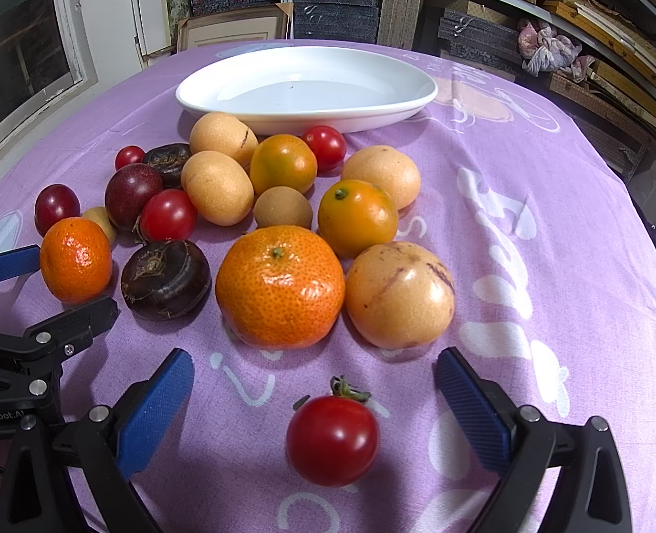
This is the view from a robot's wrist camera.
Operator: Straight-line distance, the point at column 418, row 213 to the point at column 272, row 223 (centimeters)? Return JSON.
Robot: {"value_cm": 8.7}
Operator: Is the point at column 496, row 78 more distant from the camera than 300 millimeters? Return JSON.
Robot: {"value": true}
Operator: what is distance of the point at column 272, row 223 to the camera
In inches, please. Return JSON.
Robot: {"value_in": 5.4}
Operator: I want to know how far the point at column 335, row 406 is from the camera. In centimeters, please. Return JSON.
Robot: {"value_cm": 8.2}
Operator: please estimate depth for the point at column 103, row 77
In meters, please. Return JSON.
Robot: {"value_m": 0.848}
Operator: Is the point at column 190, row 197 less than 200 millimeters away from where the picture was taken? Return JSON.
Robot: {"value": true}
